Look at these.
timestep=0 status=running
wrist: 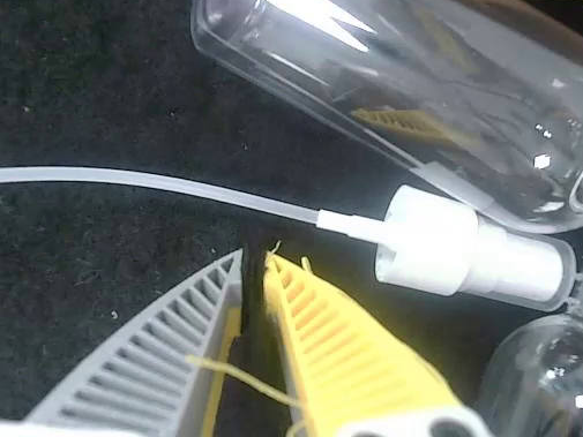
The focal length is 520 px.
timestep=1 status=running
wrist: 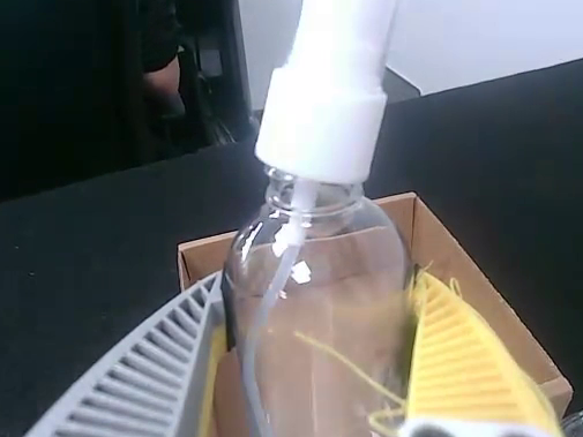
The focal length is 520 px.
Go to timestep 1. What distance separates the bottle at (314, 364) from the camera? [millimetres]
108
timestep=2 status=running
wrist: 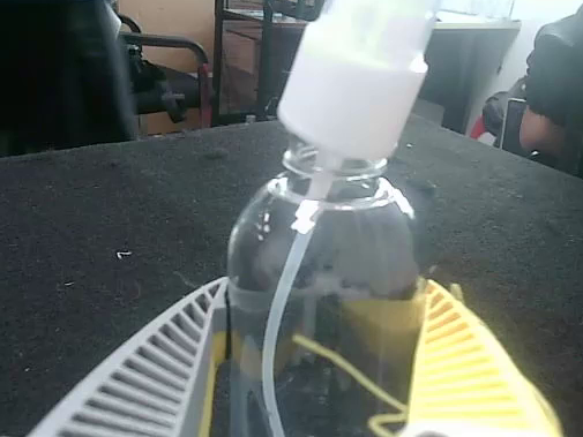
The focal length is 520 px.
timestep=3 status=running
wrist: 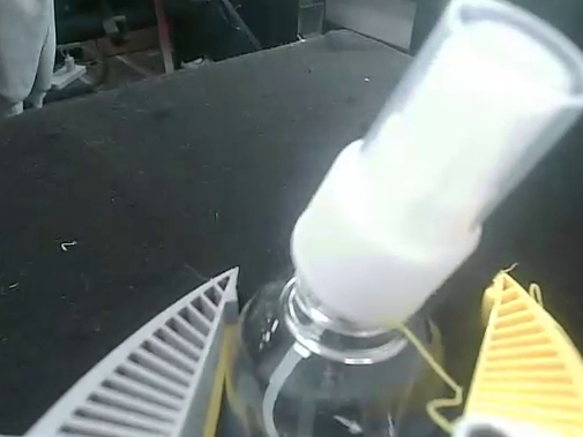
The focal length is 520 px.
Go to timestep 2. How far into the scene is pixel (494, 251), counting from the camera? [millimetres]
273
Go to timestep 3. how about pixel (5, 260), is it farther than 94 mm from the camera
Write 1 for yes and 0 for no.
1
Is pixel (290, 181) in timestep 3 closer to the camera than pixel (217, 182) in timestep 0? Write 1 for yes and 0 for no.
0
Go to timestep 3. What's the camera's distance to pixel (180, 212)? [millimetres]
261
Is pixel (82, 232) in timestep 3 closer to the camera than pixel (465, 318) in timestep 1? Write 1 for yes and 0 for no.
0
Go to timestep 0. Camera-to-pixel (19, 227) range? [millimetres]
137
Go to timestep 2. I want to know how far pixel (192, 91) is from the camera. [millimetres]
1346
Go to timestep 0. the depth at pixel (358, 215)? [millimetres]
136
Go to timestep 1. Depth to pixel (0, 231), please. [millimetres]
449
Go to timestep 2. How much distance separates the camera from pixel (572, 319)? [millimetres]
231
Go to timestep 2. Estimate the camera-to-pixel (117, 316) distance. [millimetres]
206
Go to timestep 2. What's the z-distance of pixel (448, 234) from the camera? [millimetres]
284
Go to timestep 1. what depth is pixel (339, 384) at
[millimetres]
109
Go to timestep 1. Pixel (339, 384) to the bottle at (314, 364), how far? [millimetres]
7
